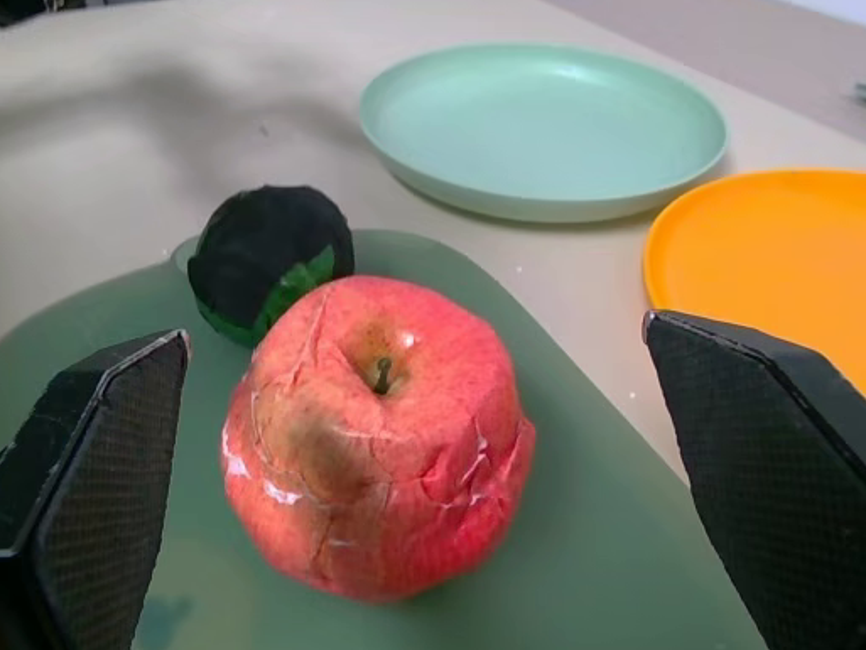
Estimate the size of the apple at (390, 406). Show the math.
Real size ≈ 7.7 cm
Opposite edges: (327, 589), (430, 291)
Size in the image = √((430 − 327)² + (589 − 291)²) = 315 px
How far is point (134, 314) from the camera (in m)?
0.27
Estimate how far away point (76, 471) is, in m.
0.06
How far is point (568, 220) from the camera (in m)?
0.30
